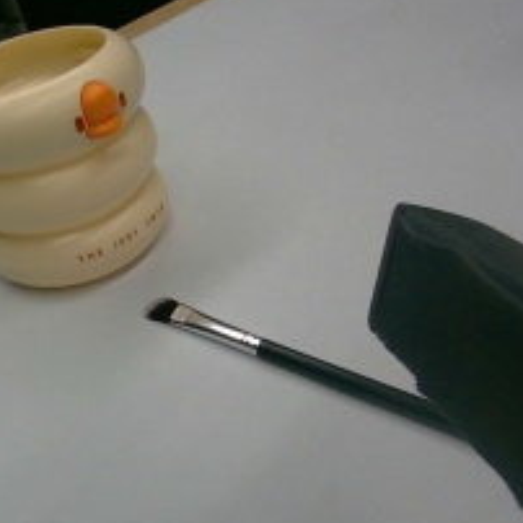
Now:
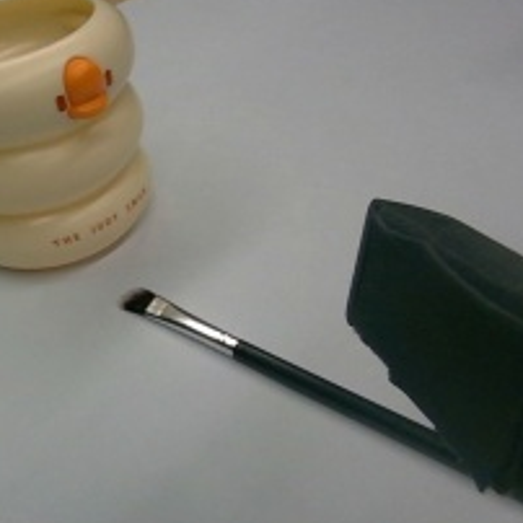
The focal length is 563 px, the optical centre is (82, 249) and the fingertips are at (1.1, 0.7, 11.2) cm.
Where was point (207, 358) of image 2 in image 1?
[232, 359]
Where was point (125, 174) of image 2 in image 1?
[143, 191]
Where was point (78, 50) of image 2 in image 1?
[93, 75]
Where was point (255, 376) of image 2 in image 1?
[281, 373]
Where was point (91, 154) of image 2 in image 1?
[110, 172]
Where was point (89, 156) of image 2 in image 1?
[107, 174]
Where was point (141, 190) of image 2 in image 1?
[159, 206]
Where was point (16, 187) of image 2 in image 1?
[40, 207]
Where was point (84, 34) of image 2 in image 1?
[97, 61]
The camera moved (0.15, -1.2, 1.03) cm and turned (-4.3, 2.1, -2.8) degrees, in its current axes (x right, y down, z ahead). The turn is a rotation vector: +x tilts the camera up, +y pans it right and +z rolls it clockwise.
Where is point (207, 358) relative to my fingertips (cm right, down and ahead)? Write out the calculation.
In image 1: (232, 359)
Lens distortion: small
With the camera's turn undone = (232, 359) rotated by (4.3, -2.1, 2.8) degrees = (204, 321)
Shift in y = 321 − 358 = -37 px
Pixels from centre = 321 − 249 = 72 px
Depth = (focal length × move down − pixels from centre × move ahead) / shift = (563 × (-1.2) − 72 × 1.03) / (-37) = (-675.6 − 74.16) / (-37) = -749.76 / (-37) = 20.3 cm
Right of the camera = (x − centre x) × depth / focal length = (207 − 82) × 20.3 / 563 = 4.5 cm
Down from the camera = (y − centre y) × depth / focal length = (358 − 249) × 20.3 / 563 = 3.9 cm
From the fingertips = (right, down, depth) − fingertips = (4.5, 3.9, 20.3) − (1.1, 0.7, 11.2) = (3.4, 3.2, 9.1) cm
Between the fingers? no
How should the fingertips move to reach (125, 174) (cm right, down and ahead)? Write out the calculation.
In image 1: (143, 191)
Lens distortion: small
With the camera's turn undone = (143, 191) rotated by (4.3, -2.1, 2.8) degrees = (127, 151)
Shift in y = 151 − 174 = -23 px
Pixels from centre = 151 − 249 = -98 px
Depth = (focal length × move down − pixels from centre × move ahead) / shift = (563 × (-1.2) − (-98) × 1.03) / (-23) = (-675.6 − (-100.94)) / (-23) = -574.66 / (-23) = 25.0 cm
Right of the camera = (x − centre x) × depth / focal length = (125 − 82) × 25.0 / 563 = 1.9 cm
Down from the camera = (y − centre y) × depth / focal length = (174 − 249) × 25.0 / 563 = -3.3 cm
From the fingertips = (right, down, depth) − fingertips = (1.9, -3.3, 25.0) − (1.1, 0.7, 11.2) = (0.8, -4.0, 13.8) cm
Between the fingers? no
